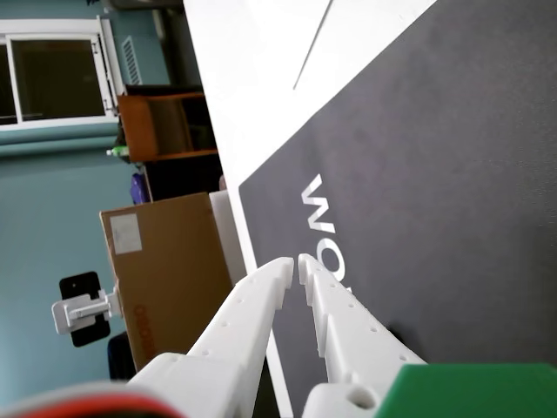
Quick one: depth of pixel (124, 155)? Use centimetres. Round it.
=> roughly 213 cm
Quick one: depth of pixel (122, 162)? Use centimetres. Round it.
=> roughly 274 cm
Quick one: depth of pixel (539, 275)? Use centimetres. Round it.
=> roughly 12 cm
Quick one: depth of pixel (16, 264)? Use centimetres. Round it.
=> roughly 233 cm
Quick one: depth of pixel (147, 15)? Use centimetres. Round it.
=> roughly 322 cm
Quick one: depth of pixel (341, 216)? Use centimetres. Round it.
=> roughly 23 cm
